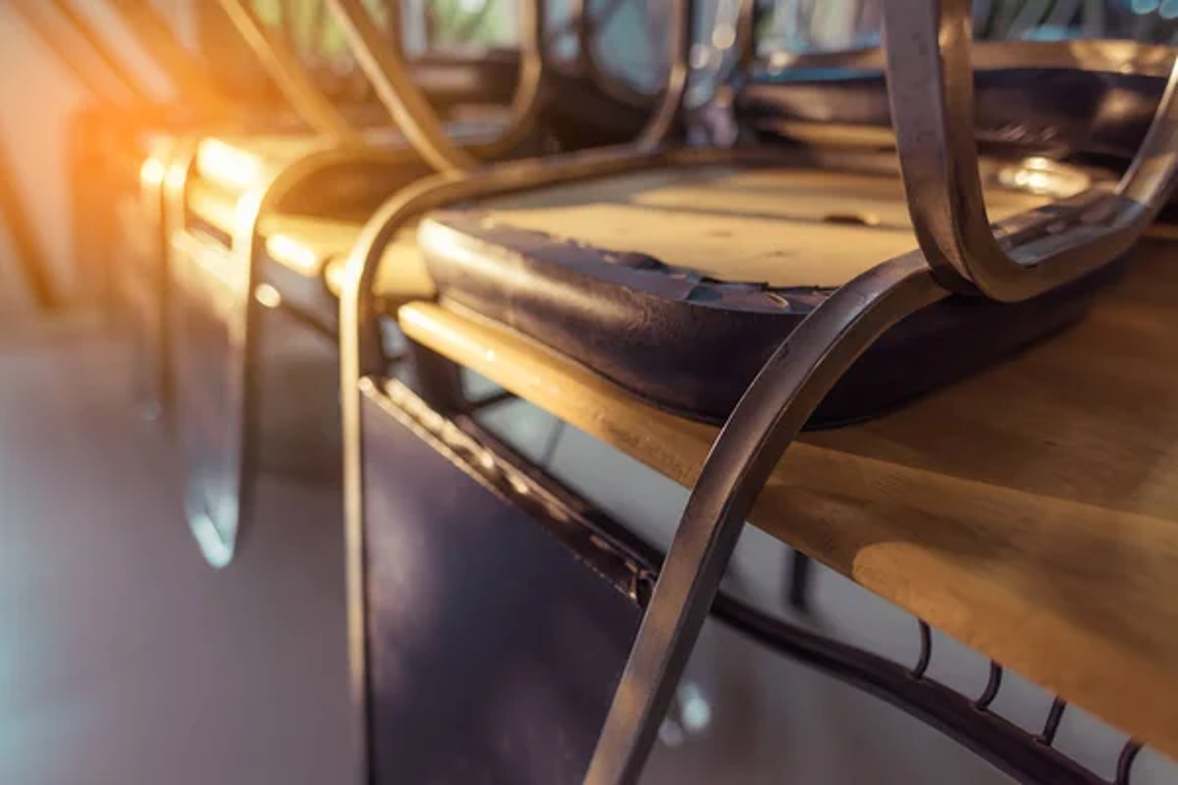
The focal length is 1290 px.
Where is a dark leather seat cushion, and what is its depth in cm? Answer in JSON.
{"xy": [713, 314], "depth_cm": 70.3}
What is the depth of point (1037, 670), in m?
0.558
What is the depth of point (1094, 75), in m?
1.022
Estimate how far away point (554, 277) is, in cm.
79.4
